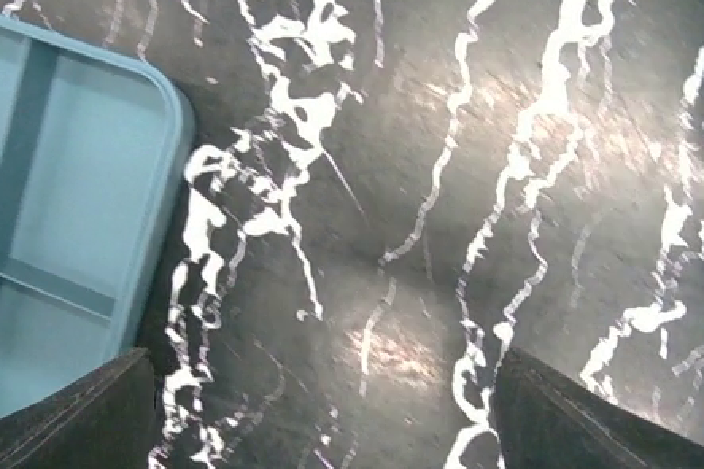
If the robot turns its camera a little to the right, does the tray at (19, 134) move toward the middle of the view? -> No.
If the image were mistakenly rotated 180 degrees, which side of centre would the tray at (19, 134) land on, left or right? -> Right.
